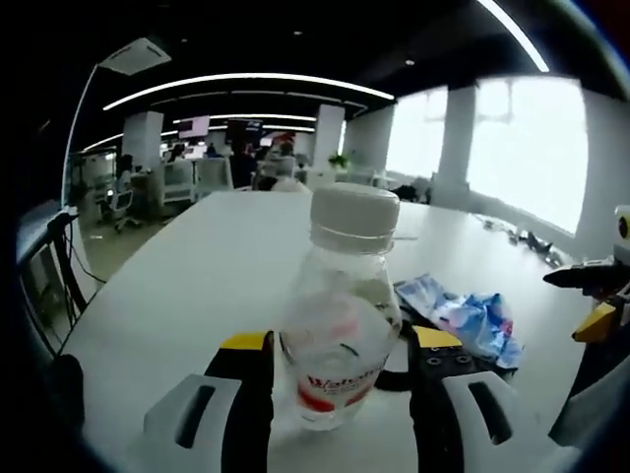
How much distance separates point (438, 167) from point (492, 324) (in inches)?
133.40

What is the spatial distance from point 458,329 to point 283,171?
302.6 centimetres

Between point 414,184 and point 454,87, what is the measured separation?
1884 mm

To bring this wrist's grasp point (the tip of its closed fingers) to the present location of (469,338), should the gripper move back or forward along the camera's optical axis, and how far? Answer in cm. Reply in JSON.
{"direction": "forward", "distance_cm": 4.2}

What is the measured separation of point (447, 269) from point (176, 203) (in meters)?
2.834

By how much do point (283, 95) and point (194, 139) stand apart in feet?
9.274

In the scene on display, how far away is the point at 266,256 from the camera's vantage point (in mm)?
383

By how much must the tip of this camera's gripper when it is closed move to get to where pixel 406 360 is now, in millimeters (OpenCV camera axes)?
(81, 80, 72)

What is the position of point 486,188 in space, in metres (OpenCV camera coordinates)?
(1.962, -0.697, 2.136)

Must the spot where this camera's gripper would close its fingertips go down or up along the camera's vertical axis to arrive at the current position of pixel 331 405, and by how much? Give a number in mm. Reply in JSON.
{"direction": "down", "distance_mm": 50}

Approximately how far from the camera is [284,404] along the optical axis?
0.137 m

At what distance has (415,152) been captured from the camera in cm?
347.1

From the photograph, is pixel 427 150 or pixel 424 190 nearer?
pixel 424 190

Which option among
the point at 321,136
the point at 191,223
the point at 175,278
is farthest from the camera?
the point at 321,136

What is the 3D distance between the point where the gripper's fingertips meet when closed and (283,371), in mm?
100

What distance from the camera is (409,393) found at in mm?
156

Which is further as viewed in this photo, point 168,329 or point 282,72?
point 282,72

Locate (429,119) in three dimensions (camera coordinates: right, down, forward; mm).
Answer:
(1683, -2193, 3005)

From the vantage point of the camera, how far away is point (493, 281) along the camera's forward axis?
1.290 ft

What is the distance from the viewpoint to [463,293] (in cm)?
33.7

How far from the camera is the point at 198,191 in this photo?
213.3cm

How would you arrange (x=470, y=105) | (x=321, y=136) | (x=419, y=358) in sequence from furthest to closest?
1. (x=321, y=136)
2. (x=470, y=105)
3. (x=419, y=358)

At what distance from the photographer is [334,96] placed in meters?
4.438

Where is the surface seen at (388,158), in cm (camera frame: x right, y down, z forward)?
(118.5, -189.1, 433.8)

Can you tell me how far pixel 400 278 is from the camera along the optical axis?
371 millimetres

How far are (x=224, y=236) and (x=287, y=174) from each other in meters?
2.655
